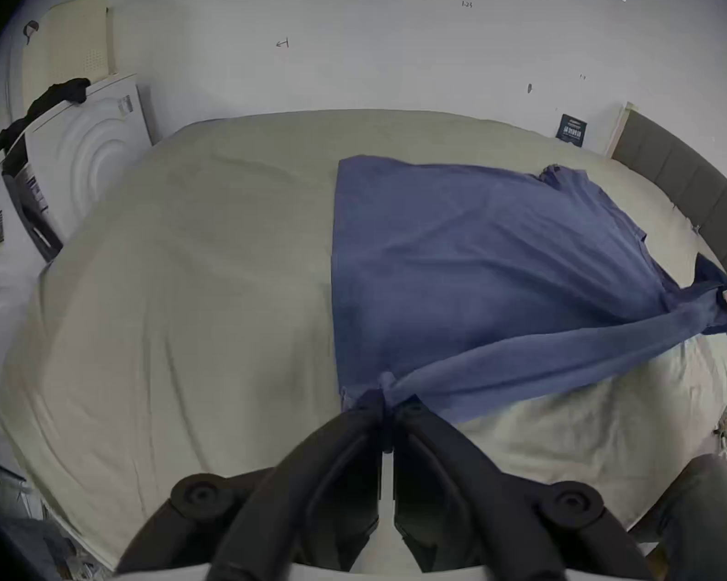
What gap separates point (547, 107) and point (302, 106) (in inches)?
40.78

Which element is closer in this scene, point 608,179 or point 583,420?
point 583,420

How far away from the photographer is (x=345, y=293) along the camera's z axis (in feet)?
0.83

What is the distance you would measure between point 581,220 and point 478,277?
30.0 cm

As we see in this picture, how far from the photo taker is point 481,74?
692 mm

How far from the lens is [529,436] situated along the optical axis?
14.3cm

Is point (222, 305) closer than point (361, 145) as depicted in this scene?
Yes

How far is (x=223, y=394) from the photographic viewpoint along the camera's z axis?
19.2 centimetres

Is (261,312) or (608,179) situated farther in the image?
(608,179)

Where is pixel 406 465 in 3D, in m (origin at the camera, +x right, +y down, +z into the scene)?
(0.013, 0.060, 0.076)

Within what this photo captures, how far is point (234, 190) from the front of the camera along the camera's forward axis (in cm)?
38.2

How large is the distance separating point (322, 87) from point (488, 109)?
65.8cm

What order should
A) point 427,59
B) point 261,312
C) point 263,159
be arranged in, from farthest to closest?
point 427,59
point 263,159
point 261,312

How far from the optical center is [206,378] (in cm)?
19.9

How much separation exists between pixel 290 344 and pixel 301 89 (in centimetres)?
96.9

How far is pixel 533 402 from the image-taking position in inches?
5.98

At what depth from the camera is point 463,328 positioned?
0.738ft

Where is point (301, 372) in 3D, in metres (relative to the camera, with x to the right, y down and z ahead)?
(-0.052, 0.068, 0.207)

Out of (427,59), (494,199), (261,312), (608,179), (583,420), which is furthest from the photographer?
(427,59)

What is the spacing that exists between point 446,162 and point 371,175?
18.5 centimetres

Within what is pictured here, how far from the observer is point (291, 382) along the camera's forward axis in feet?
0.66

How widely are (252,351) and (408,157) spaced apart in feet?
1.43

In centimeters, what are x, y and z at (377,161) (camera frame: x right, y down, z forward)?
(2.0, -22.2, 41.2)
